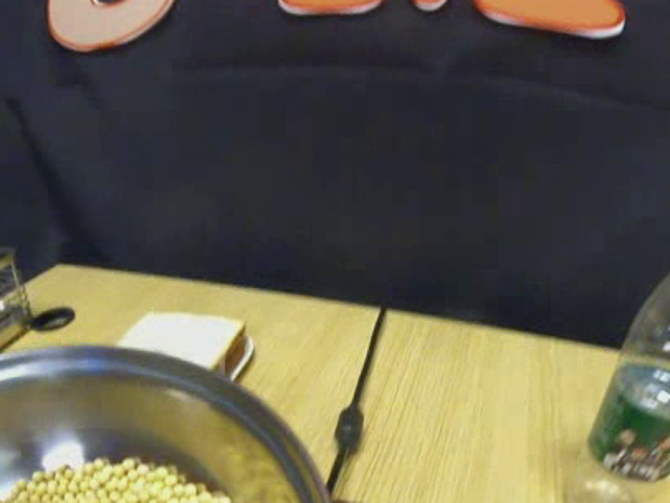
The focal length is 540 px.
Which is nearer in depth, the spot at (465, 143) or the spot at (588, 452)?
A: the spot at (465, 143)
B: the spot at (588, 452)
B
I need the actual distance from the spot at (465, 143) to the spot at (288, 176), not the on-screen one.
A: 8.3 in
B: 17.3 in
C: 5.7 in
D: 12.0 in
A
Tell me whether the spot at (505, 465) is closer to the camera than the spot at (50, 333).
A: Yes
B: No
A
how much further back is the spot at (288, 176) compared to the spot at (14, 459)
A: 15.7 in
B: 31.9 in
A
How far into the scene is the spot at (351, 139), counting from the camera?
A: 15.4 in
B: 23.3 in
B
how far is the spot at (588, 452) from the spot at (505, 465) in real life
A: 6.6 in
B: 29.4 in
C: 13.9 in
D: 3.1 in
D
